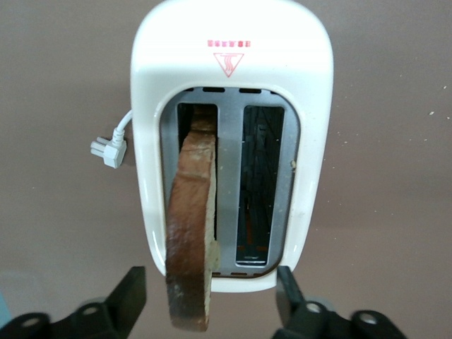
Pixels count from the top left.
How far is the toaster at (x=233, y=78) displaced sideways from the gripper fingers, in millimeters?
13 right

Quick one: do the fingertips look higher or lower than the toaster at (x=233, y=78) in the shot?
lower

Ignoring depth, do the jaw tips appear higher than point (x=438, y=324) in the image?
yes

